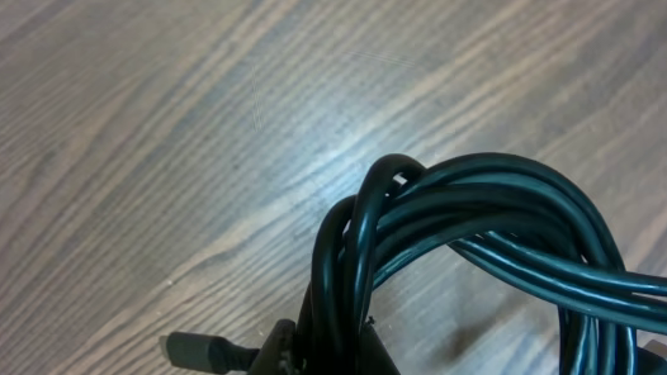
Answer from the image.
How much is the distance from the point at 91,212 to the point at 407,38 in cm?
23.8 centimeters
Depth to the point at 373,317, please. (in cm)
24.8 centimeters
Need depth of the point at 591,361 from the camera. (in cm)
11.8 centimeters
